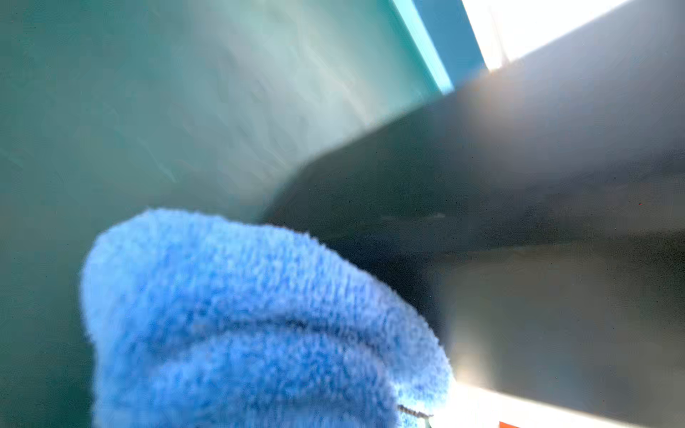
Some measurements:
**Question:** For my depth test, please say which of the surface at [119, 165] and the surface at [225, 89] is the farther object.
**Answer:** The surface at [225, 89]

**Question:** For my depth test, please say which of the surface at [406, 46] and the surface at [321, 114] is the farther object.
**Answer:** The surface at [406, 46]

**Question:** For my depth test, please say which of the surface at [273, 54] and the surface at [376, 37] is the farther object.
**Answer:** The surface at [376, 37]

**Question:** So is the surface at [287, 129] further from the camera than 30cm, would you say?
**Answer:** No

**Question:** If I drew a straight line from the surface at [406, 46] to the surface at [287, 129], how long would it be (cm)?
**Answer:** 19.8cm

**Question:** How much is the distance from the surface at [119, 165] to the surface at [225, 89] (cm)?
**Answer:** 5.7cm

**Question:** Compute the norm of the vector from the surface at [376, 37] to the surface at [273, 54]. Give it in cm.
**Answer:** 12.2cm

